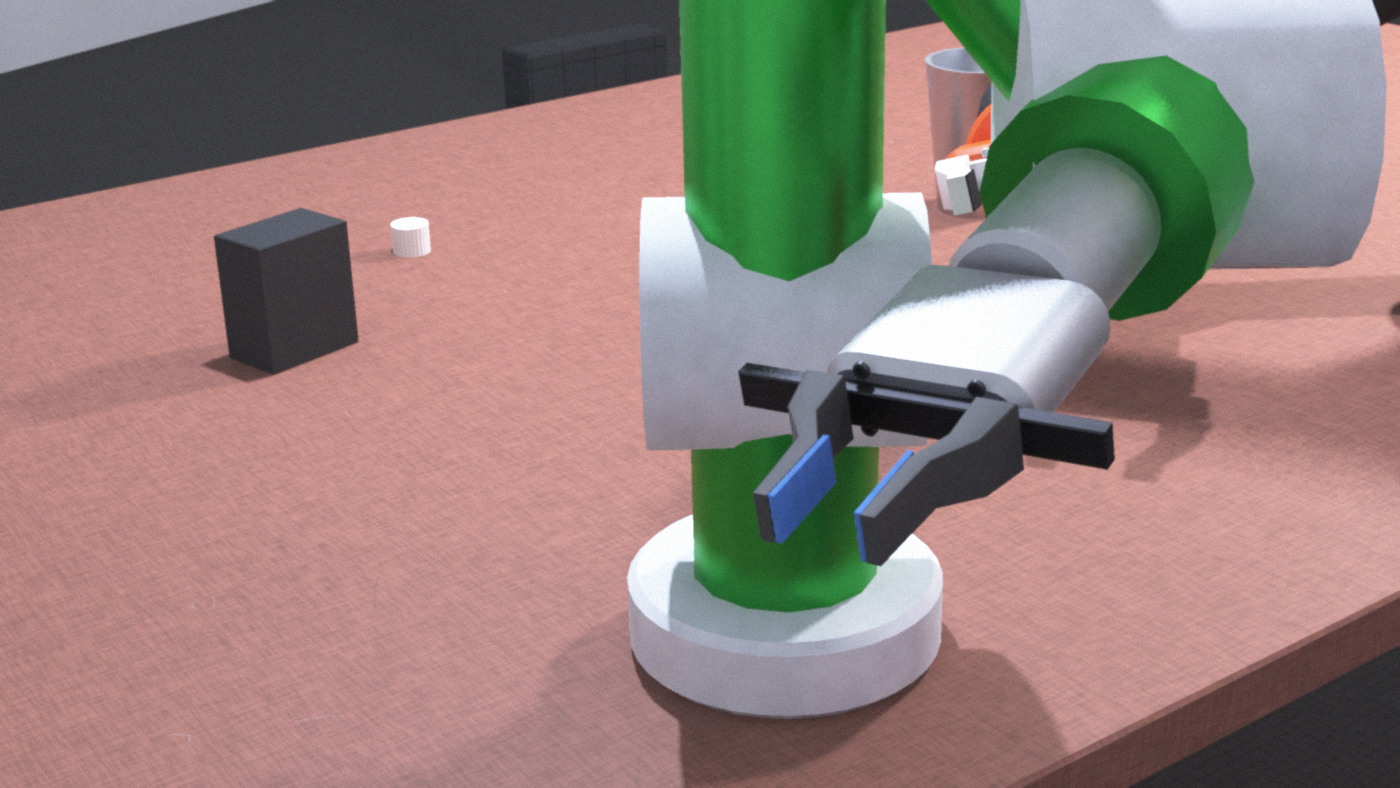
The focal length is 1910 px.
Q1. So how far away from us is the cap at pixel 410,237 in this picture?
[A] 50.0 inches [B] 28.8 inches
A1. A

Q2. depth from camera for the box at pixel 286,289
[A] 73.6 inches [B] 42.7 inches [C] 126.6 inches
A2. B

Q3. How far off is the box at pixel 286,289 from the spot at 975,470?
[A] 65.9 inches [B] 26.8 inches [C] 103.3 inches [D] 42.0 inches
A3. B

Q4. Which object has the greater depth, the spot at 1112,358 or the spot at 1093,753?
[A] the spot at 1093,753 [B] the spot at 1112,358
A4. B

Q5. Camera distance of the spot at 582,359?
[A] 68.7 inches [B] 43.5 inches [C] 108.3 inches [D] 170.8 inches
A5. B

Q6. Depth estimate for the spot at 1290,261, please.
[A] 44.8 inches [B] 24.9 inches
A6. B

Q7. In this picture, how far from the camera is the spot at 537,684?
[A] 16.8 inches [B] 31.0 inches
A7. B

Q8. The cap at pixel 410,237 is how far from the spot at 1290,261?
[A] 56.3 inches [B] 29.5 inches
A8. B

